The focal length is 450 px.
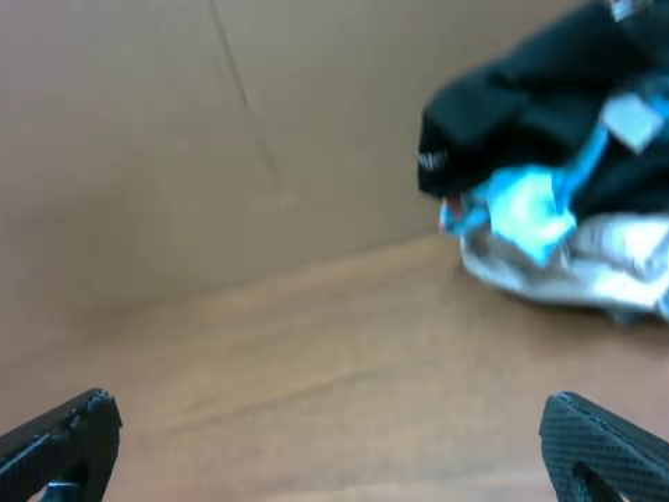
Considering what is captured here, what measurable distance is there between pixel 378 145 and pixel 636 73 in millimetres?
284

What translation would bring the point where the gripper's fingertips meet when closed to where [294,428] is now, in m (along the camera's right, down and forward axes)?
(-0.031, 0.112, 0.276)

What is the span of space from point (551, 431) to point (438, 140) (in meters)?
0.340

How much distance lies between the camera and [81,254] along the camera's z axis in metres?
0.663

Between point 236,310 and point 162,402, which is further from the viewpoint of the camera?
point 236,310

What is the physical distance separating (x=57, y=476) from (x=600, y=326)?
0.395m

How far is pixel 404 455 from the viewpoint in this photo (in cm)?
31.5

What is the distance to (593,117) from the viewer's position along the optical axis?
1.168 feet

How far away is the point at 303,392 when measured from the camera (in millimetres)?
409

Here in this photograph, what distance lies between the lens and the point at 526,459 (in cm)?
28.5

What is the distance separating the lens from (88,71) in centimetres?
53.3

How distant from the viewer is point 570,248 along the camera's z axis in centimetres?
37.0

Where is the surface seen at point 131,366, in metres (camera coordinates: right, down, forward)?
(-0.248, 0.141, 0.549)

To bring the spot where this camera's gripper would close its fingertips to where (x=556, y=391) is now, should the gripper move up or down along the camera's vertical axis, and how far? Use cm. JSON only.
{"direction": "down", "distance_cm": 6.6}

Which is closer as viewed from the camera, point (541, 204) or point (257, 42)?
point (541, 204)

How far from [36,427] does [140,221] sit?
0.607 m

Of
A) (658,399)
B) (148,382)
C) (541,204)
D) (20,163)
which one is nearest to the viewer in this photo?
(658,399)

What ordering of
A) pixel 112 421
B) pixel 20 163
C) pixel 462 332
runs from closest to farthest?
pixel 112 421 < pixel 462 332 < pixel 20 163

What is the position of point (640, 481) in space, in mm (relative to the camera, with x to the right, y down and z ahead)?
(45, 34, 67)

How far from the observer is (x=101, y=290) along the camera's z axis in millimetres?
693

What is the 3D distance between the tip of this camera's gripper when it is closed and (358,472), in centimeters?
25.1

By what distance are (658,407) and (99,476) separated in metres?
0.328

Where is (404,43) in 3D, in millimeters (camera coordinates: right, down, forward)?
(80, -236, 513)

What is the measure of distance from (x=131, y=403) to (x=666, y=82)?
574 millimetres

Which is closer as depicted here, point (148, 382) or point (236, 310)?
point (148, 382)

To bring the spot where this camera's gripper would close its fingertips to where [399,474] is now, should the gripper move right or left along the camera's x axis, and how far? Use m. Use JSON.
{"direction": "right", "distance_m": 0.045}

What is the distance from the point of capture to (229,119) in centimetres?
55.8
